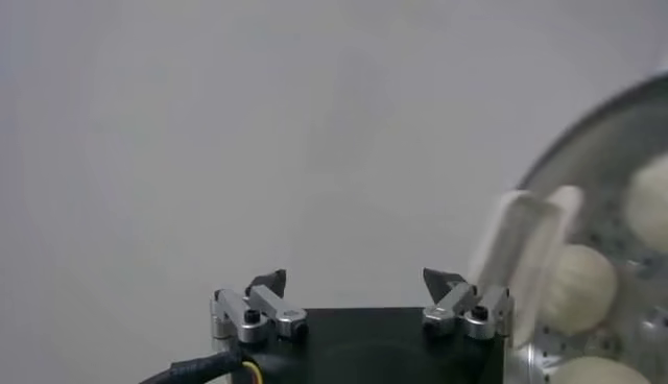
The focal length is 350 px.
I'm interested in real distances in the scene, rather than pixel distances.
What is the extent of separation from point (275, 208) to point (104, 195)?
233mm

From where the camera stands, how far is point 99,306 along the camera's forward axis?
46.1 centimetres

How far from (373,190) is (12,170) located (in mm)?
487

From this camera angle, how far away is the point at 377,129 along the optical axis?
45.6cm

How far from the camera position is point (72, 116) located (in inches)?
18.19

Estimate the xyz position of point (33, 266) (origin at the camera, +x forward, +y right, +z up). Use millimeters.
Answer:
(461, -406, -93)

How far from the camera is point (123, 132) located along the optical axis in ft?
1.517

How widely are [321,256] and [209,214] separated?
0.528 ft

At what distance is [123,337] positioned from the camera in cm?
46.0

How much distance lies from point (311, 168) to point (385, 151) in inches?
3.95

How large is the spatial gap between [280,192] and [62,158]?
0.301 meters

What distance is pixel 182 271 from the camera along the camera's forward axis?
46.1 centimetres

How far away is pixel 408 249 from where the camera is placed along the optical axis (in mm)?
454

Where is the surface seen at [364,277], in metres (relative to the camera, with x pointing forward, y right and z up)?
(0.454, 0.040, -0.104)

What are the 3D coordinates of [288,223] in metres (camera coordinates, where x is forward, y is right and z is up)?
(0.458, -0.060, -0.035)

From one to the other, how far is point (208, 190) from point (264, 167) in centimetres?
8.2

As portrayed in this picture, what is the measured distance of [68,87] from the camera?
46.1 cm

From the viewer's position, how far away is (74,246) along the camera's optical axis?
46.2 cm
